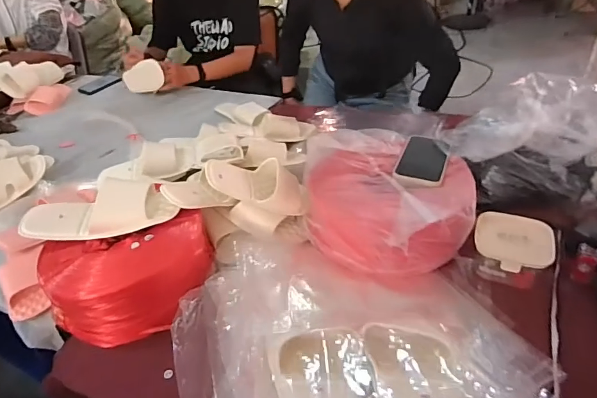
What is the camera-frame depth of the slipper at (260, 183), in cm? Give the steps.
Opposite edges: (204, 165), (302, 193)
True span across the view: about 19.3 cm
Apparent span = sqrt((302 - 204)^2 + (193 - 165)^2) = 102 px
Focal length: about 420 px
Depth = focal length * true span / apparent span = 420 * 19.3 / 102 = 79.5 cm
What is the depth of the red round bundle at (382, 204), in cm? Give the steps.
Opposite edges: (305, 205), (476, 205)
True span across the view: about 31.1 cm
Apparent span = 476 - 305 = 171 px
Depth = focal length * true span / apparent span = 420 * 31.1 / 171 = 76.4 cm
